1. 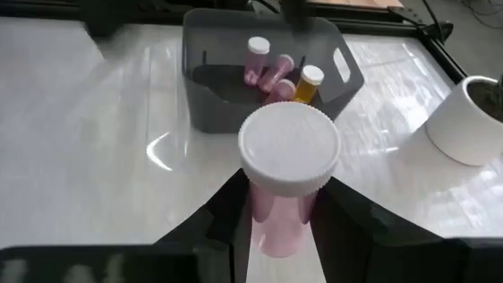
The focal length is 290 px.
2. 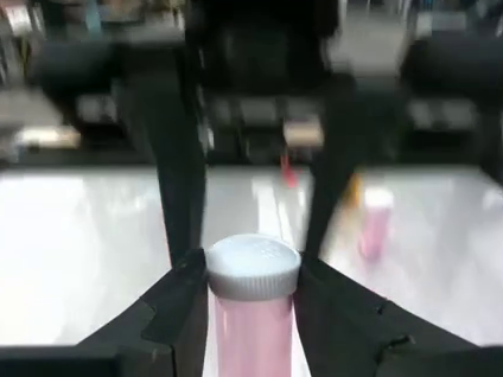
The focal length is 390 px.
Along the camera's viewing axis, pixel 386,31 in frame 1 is 512 millimeters out.
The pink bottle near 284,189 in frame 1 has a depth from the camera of 67 millimeters.
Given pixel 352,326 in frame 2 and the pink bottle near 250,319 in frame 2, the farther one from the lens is the pink bottle near 250,319 in frame 2.
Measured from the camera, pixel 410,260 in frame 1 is 47 millimeters away.
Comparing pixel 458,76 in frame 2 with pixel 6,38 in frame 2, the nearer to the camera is pixel 458,76 in frame 2.
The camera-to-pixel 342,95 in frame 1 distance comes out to 296 millimeters.
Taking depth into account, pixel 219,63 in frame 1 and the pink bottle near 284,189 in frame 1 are 358 millimeters apart.
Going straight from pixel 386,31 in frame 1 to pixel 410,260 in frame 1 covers 557 millimeters.
